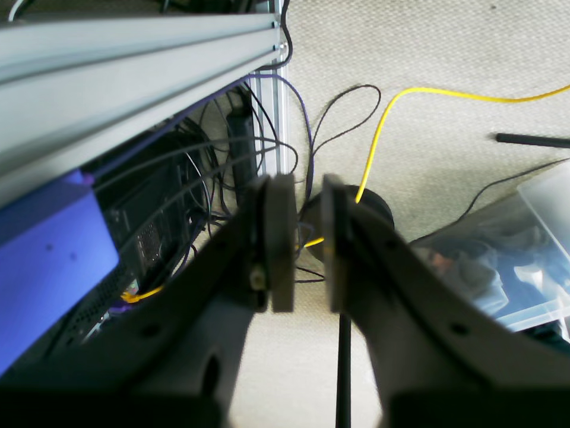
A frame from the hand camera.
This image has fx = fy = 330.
Q: Depth of point (44, 66) from the viewer? [meters] Number only.
A: 0.149
Q: What's the depth of the aluminium rail at (73, 53) in this frame? [meters] Number only.
A: 0.161
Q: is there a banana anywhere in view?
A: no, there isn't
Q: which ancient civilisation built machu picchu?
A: the inca
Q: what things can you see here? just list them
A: gripper fingers, cables, metal rails, clear plastic container, round black object
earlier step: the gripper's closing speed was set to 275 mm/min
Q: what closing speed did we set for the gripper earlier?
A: the closing speed was set to 275 mm/min.
Q: Tell me the distance between the camera and point (561, 30). [meters] Number only.
A: 0.489
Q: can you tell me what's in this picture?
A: dark gripper fingers point at a round black object on a pale fabric-like surface, with a yellow cable, thin dark wires, a clear plastic container and some metal rails around it.
Q: Give me the range from the camera to point (418, 361). [meters] Number only.
A: 0.060
